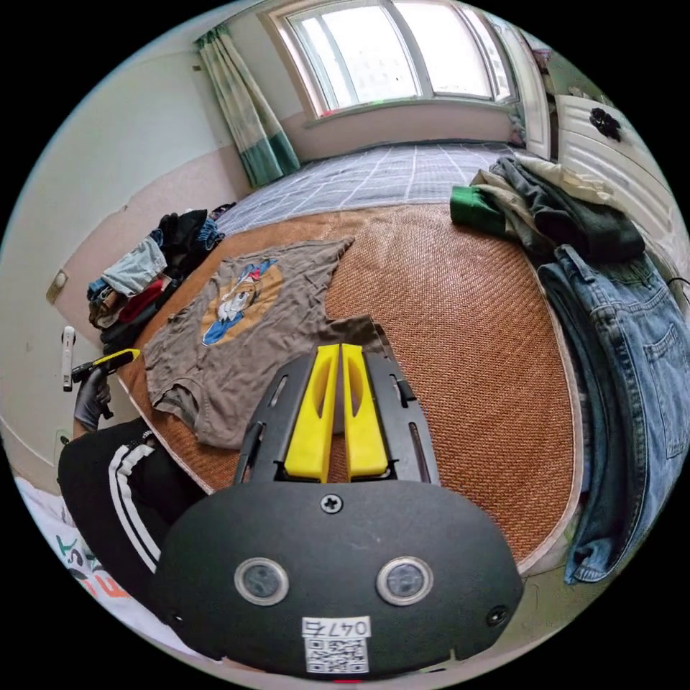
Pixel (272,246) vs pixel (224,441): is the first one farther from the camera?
yep
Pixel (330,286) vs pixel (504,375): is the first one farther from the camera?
yep
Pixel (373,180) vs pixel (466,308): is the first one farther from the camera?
yep
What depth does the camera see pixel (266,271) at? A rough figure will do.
roughly 48 centimeters
